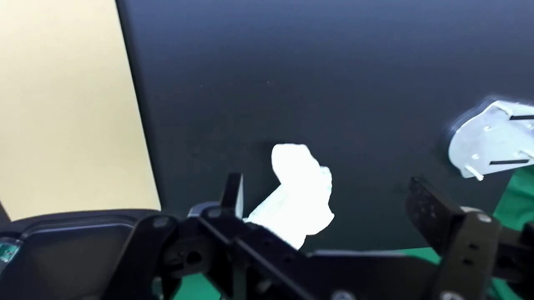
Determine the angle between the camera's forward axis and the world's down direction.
31°
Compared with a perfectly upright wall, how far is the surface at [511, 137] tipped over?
87°
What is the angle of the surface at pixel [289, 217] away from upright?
11°
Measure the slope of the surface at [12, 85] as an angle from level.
0°
